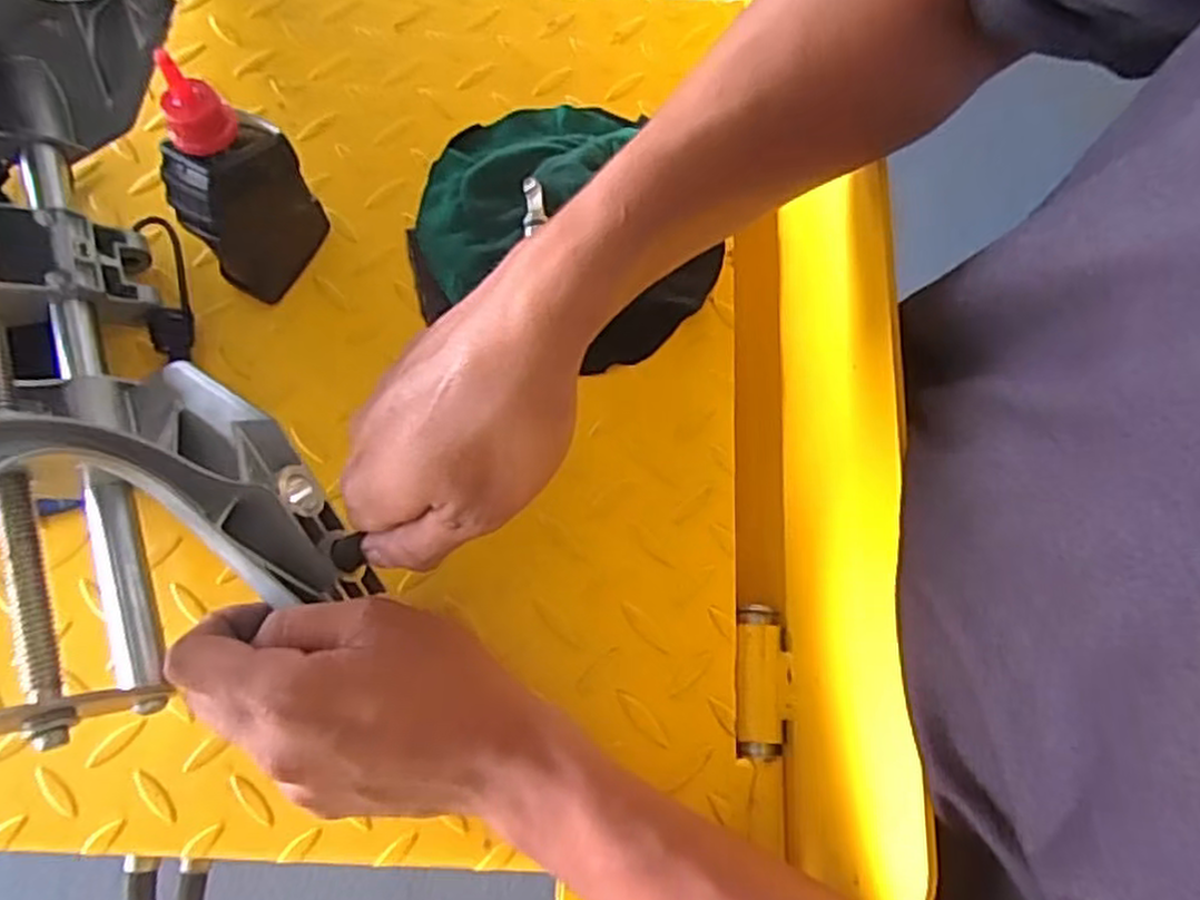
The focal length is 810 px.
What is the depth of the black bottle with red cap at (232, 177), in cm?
36.8
